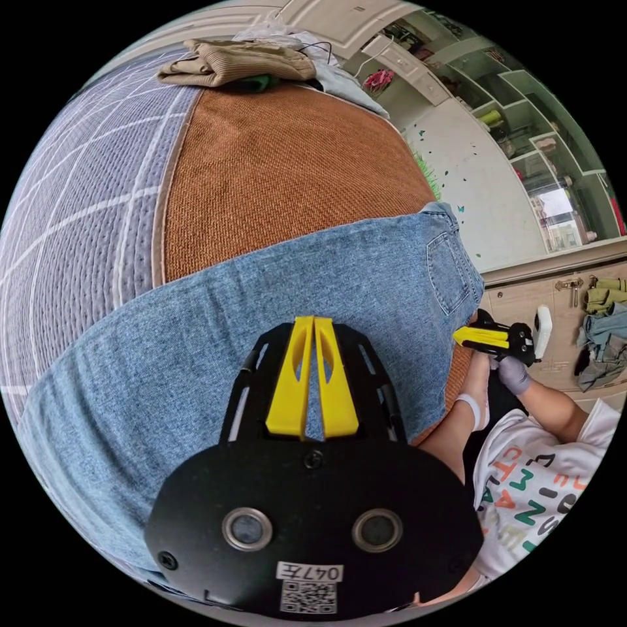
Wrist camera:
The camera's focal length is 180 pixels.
Prompt: Locate the pocket and estimate the distance from the camera (inches). Return JSON.
Response: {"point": [450, 274], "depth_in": 25}

Prompt: Point to any mat, then give the depth in inches. Return JSON.
Response: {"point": [281, 169], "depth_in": 16}

Prompt: If I'm looking through this camera, how far away is the spot at [413, 188]? Measure in inches. Round it. Return JSON.
Response: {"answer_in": 28}

